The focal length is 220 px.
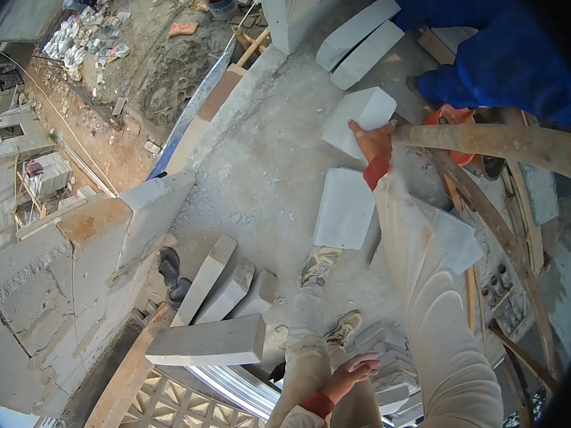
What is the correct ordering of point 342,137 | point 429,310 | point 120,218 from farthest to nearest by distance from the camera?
point 342,137 > point 120,218 > point 429,310

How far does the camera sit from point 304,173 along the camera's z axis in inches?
32.97

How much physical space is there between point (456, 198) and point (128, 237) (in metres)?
1.25

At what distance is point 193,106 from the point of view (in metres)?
2.81

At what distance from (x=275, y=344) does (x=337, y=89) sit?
1.34m

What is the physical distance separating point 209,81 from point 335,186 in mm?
3071

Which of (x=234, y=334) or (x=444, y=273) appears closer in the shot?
(x=444, y=273)

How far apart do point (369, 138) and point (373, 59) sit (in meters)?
0.33

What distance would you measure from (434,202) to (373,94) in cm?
63.8

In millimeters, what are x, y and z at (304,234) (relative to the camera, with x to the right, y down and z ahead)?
(78, 87, 921)

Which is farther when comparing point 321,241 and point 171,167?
point 171,167

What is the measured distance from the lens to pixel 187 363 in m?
0.69

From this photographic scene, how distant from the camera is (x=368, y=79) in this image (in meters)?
0.69

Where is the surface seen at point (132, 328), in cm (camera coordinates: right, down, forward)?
(-110.9, 84.6, 116.3)

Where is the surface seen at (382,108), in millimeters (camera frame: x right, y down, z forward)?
(256, -272, 483)

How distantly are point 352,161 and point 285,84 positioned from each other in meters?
0.38

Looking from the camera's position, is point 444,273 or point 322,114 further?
point 322,114

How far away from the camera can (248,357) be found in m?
0.64

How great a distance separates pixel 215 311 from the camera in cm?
83.8

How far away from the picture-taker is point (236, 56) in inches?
63.32

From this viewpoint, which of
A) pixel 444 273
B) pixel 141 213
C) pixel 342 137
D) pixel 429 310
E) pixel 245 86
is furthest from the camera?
pixel 245 86

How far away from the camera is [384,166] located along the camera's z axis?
42.2 centimetres

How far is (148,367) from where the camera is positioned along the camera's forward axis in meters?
0.82
